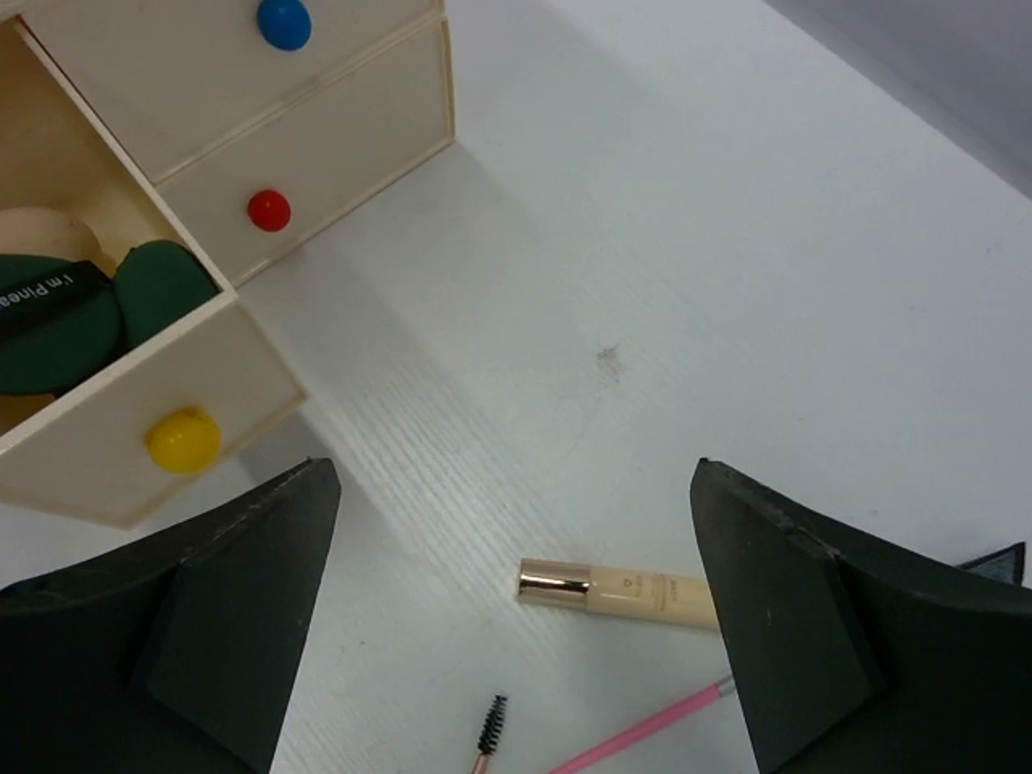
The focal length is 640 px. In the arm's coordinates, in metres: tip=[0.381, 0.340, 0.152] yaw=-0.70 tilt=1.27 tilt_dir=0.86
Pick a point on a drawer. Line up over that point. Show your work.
Drawer: at (173, 73)
Going straight down, the gripper lands at: (500, 560)
Error right in the picture: about -0.120 m
Error up in the picture: about 0.149 m
Picture right, in the arm's axes = (cos(yaw), sin(yaw)) = (cos(-0.70), sin(-0.70)) = (0.765, -0.644)
Picture up, in the arm's axes = (-sin(yaw), cos(yaw)) = (0.644, 0.765)
Move = error right * picture right + error up * picture up = -0.120 * (0.765, -0.644) + 0.149 * (0.644, 0.765) = (0.004, 0.191) m
New position = tip + move = (0.381, 0.340) + (0.004, 0.191) = (0.385, 0.531) m
Length of the move = sqrt(0.004^2 + 0.191^2) = 0.191 m
Lined up before moving (within 0.02 m)? 0.191 >= 0.02, so no
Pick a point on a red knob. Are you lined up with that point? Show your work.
Red knob: at (266, 208)
Going straight down, the gripper lands at: (500, 560)
Error right in the picture: about -0.111 m
Error up in the picture: about 0.150 m
Picture right, in the arm's axes = (cos(yaw), sin(yaw)) = (cos(-0.70), sin(-0.70)) = (0.765, -0.644)
Picture up, in the arm's axes = (-sin(yaw), cos(yaw)) = (0.644, 0.765)
Move = error right * picture right + error up * picture up = -0.111 * (0.765, -0.644) + 0.150 * (0.644, 0.765) = (0.012, 0.186) m
New position = tip + move = (0.381, 0.340) + (0.012, 0.186) = (0.393, 0.526) m
Length of the move = sqrt(0.012^2 + 0.186^2) = 0.186 m
Lined up (within 0.02 m)? 0.186 >= 0.02, so no
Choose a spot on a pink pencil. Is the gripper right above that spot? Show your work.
Pink pencil: at (700, 700)
Going straight down, the gripper lands at: (500, 560)
Error right in the picture: about 0.082 m
Error up in the picture: about -0.056 m
Picture right, in the arm's axes = (cos(yaw), sin(yaw)) = (cos(-0.70), sin(-0.70)) = (0.765, -0.644)
Picture up, in the arm's axes = (-sin(yaw), cos(yaw)) = (0.644, 0.765)
Move = error right * picture right + error up * picture up = 0.082 * (0.765, -0.644) + (-0.056) * (0.644, 0.765) = (0.027, -0.096) m
New position = tip + move = (0.381, 0.340) + (0.027, -0.096) = (0.408, 0.244) m
Length of the move = sqrt(0.027^2 + (-0.096)^2) = 0.100 m
Lined up (within 0.02 m)? 0.100 >= 0.02, so no
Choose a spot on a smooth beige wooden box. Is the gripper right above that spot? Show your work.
Smooth beige wooden box: at (73, 460)
Going straight down, the gripper lands at: (500, 560)
Error right in the picture: about -0.110 m
Error up in the picture: about 0.004 m
Picture right, in the arm's axes = (cos(yaw), sin(yaw)) = (cos(-0.70), sin(-0.70)) = (0.765, -0.644)
Picture up, in the arm's axes = (-sin(yaw), cos(yaw)) = (0.644, 0.765)
Move = error right * picture right + error up * picture up = -0.110 * (0.765, -0.644) + 0.004 * (0.644, 0.765) = (-0.082, 0.074) m
New position = tip + move = (0.381, 0.340) + (-0.082, 0.074) = (0.299, 0.414) m
Length of the move = sqrt((-0.082)^2 + 0.074^2) = 0.110 m
Lined up (within 0.02 m)? 0.110 >= 0.02, so no
